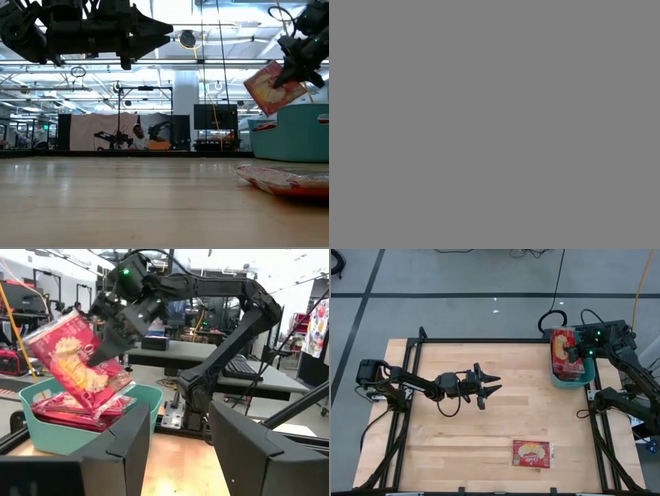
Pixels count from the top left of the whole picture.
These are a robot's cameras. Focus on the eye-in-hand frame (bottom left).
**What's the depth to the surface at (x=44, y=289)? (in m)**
~4.93 metres

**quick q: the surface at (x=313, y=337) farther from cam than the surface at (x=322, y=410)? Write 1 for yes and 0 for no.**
1

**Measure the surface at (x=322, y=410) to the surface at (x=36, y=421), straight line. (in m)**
~3.81 metres

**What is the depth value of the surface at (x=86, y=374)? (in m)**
~0.40 metres

